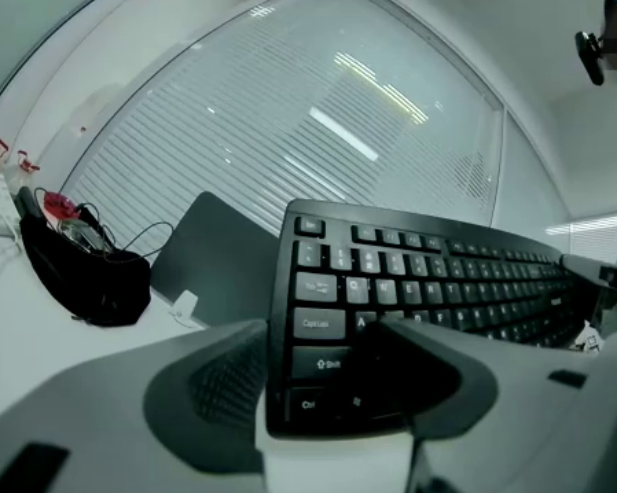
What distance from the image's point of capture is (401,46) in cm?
61.9

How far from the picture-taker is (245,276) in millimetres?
421

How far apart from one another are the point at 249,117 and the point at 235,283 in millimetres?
404

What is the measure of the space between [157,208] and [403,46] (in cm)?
113.9

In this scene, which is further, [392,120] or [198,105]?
[392,120]

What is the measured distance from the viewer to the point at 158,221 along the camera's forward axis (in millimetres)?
405

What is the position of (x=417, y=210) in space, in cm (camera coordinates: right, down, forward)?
(32.7, -10.3, 56.8)

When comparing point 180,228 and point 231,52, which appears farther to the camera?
point 231,52

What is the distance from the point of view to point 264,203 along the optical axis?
1.524 feet

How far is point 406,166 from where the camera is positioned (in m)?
0.568

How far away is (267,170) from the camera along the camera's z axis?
468 millimetres

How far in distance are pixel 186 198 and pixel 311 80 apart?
1.600 feet

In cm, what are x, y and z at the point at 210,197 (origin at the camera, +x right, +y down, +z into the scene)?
(-20.6, -10.0, 40.7)

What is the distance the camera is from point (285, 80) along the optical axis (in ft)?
1.588

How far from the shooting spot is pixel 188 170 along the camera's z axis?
0.424m

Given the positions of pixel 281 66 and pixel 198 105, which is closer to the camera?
pixel 198 105

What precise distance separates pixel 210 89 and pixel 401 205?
0.624m

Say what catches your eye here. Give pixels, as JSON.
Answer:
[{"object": "keyboard", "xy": [433, 298]}]
